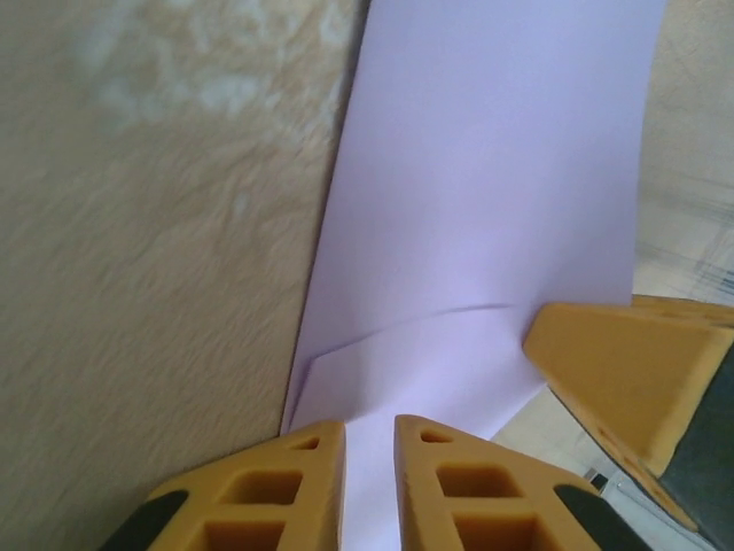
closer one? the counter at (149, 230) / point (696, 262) the counter at (149, 230)
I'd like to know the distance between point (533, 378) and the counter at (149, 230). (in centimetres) 13.4 centimetres
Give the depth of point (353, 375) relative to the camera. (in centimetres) 8.9 centimetres
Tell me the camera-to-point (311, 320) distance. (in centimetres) 7.5 centimetres
